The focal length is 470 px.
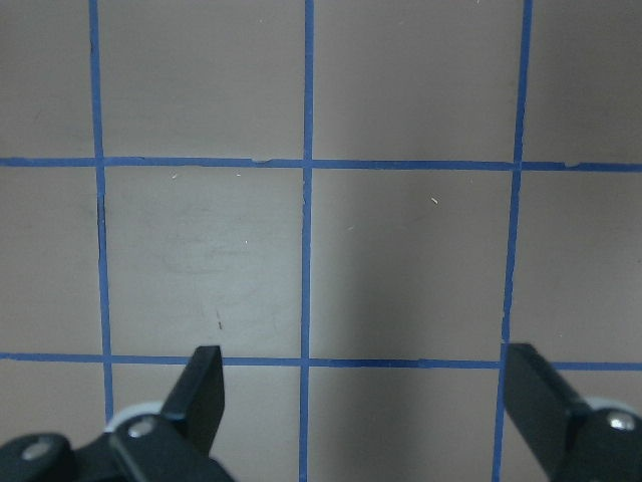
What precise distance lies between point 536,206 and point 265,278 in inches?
12.70

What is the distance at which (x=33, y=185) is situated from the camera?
1.760 feet

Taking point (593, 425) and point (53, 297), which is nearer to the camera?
point (593, 425)

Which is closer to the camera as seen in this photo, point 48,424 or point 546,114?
point 546,114

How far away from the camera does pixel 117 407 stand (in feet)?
1.867

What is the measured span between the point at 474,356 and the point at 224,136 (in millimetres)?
389

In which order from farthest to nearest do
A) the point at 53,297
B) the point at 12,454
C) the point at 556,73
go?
the point at 53,297
the point at 556,73
the point at 12,454

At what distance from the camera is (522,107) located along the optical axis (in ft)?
1.717

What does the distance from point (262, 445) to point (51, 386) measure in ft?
0.869

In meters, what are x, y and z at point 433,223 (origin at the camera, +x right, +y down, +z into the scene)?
(0.120, -0.018, 0.539)

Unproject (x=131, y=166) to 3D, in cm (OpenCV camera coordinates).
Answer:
(-22.4, -8.3, 53.3)

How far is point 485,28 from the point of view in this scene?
51.3cm

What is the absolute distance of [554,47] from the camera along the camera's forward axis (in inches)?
20.28

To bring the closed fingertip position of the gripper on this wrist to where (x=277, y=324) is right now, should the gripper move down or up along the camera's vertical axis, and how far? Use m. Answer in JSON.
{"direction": "down", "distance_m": 0.063}

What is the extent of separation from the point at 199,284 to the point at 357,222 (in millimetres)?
199

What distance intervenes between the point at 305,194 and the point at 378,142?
101 mm

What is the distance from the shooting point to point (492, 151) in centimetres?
52.9

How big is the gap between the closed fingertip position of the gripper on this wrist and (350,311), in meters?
0.397

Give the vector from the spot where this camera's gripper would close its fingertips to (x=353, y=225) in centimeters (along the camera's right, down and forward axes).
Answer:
(1.7, -5.4, 38.1)

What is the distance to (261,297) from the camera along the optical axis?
1.809 ft

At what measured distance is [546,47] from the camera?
515mm

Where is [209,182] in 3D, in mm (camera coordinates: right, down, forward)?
(-137, -65, 535)

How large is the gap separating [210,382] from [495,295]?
478mm

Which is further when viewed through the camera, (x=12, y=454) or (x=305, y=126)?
(x=305, y=126)

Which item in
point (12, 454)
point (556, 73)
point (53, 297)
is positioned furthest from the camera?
point (53, 297)

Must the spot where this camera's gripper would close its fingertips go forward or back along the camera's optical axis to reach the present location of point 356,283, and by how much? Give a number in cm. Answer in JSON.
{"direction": "forward", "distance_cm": 38.9}

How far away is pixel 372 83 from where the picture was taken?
1.710 feet
